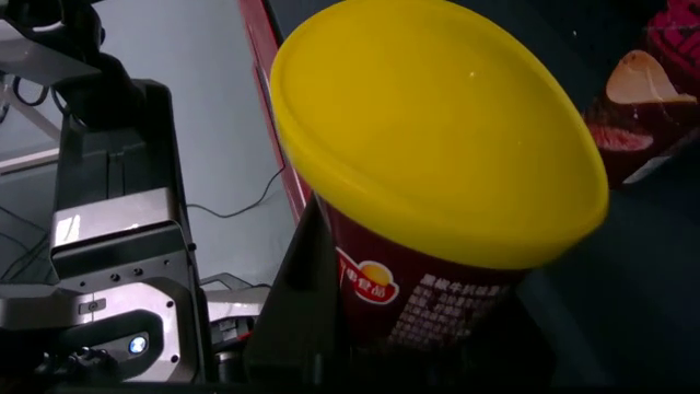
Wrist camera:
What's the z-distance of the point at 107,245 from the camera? 42.7 centimetres.
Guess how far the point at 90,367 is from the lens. 36.2 centimetres.
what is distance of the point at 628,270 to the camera 24.8 centimetres.
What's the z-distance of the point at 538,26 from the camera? 34.6 centimetres.
